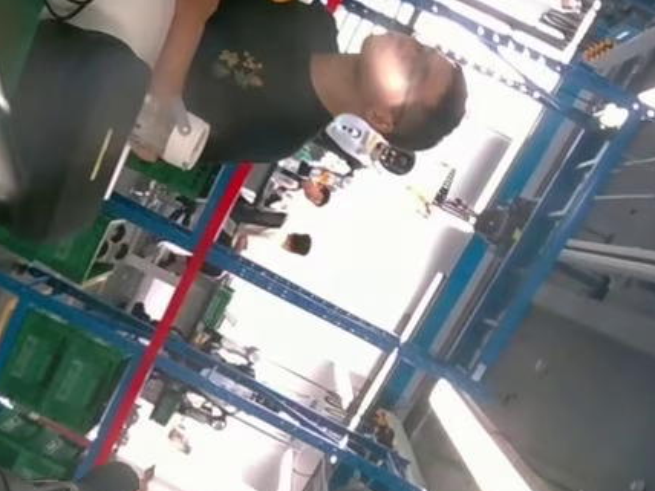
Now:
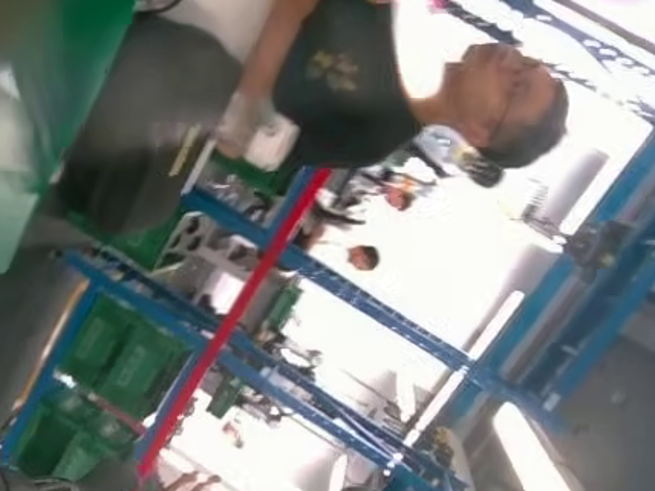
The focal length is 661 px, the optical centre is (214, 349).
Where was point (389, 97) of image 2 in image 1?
[296, 90]
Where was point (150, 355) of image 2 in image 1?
[88, 367]
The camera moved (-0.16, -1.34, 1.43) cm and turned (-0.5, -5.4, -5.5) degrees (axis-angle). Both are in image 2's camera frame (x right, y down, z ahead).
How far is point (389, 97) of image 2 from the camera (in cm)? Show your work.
Same point in image 1: (296, 90)
Lens distortion: small
With the camera's turn undone = (296, 90) rotated by (0.5, 5.4, 5.5) degrees = (386, 91)
Parallax in y = 91 - 97 = -6 px, too small to triangulate
Depth by eye: about 125.8 cm
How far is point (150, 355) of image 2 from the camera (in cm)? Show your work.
Same point in image 1: (88, 367)
Lens distortion: small
With the camera's turn undone = (88, 367) rotated by (0.5, 5.4, 5.5) degrees = (151, 352)
Parallax in y = 352 - 355 = -3 px, too small to triangulate
Depth by eye: about 259.9 cm
